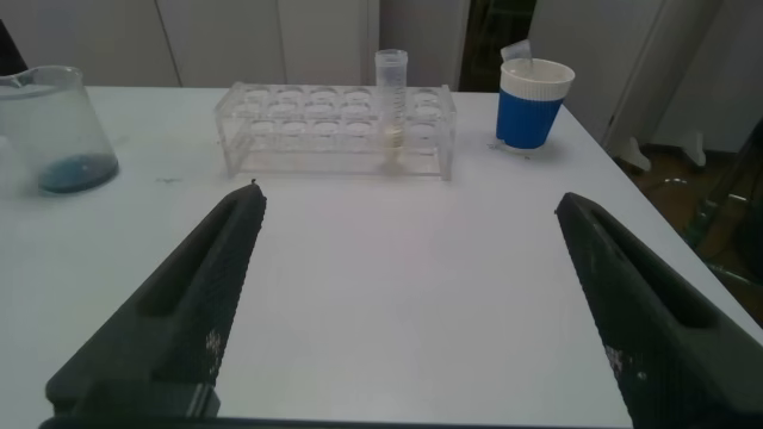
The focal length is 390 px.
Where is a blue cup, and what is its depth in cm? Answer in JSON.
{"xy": [537, 81], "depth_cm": 39.6}
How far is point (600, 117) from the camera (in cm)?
152.9
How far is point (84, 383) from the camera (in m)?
0.06
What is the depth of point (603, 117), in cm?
152.5
